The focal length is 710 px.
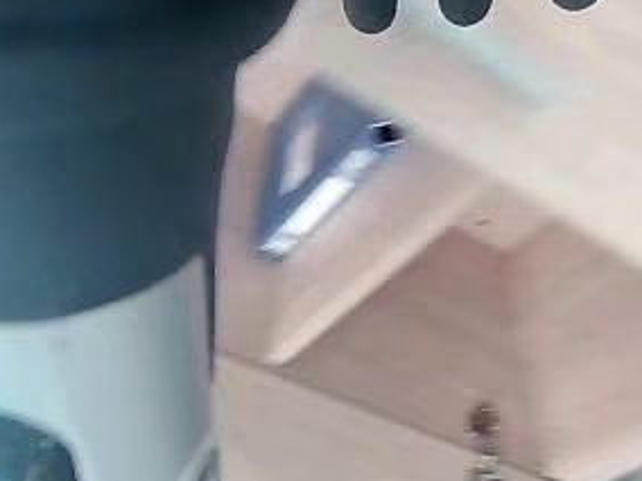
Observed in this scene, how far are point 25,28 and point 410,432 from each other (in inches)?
27.06

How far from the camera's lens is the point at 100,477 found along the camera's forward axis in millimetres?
80

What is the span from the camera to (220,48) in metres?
0.062

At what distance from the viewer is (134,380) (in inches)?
2.93

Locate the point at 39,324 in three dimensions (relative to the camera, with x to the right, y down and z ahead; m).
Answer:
(-0.027, 0.008, 0.068)

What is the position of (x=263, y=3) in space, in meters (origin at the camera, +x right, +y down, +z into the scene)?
(-0.005, -0.021, 0.063)

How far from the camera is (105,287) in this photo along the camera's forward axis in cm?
6.8

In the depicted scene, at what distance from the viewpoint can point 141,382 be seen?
7.6 cm

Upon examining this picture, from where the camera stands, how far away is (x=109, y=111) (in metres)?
0.058

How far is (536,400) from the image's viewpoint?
790mm

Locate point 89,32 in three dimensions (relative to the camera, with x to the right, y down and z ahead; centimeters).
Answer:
(-1.8, -1.6, 5.5)

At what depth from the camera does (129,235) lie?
67 millimetres

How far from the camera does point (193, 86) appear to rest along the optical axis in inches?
2.43
